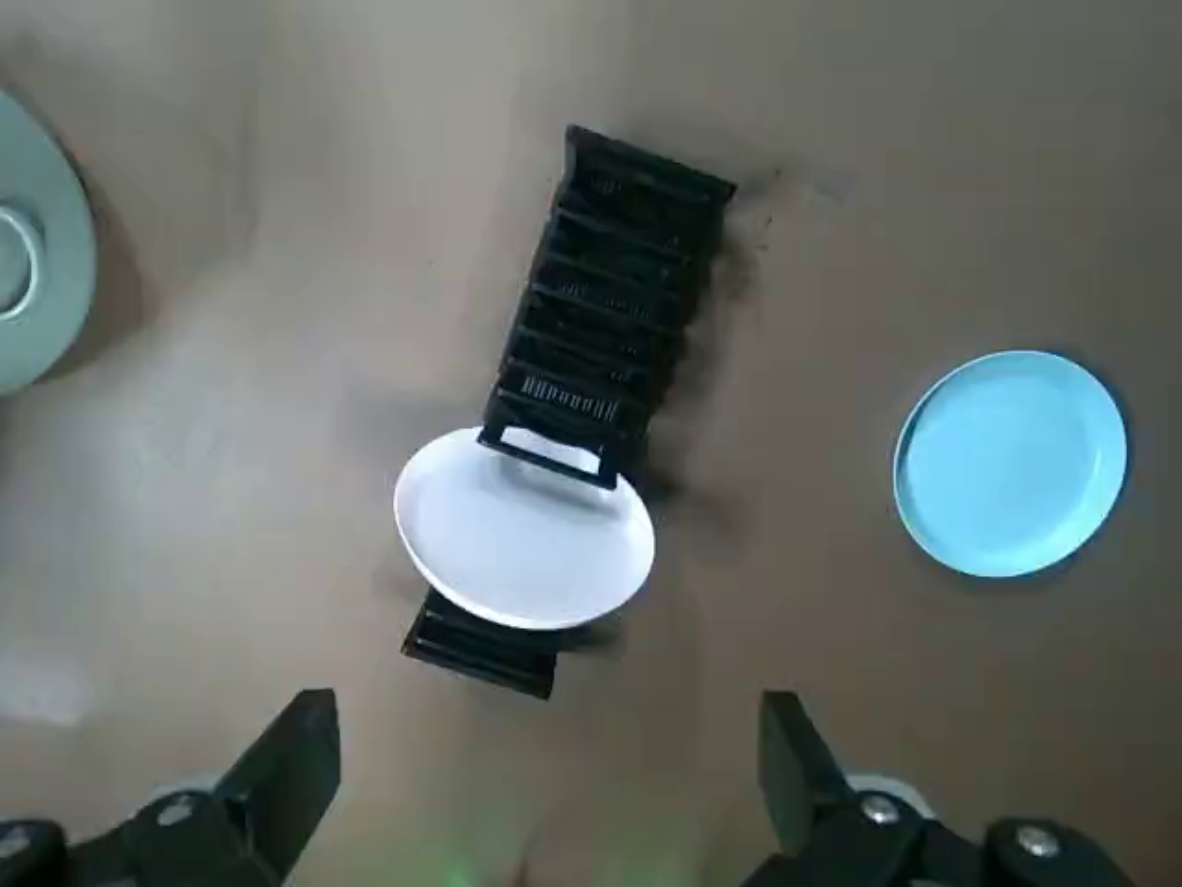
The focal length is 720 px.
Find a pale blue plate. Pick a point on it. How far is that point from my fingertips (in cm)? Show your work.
Where the fingertips would meet: at (554, 697), depth ≈ 15.6 cm
Pale blue plate: at (1011, 453), depth ≈ 57.9 cm
Forward = object depth - fingertip depth = 57.9 - 15.6 = 42.3 cm
Right of the fingertips ≈ 34.9 cm
Down from the fingertips ≈ -4.9 cm
Distance = √(forward² + right² + down²) = √(42.3² + 34.9² + (-4.9)²) = 55.1 cm
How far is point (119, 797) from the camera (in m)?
0.653
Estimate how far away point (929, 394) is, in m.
0.565
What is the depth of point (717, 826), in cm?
65.5
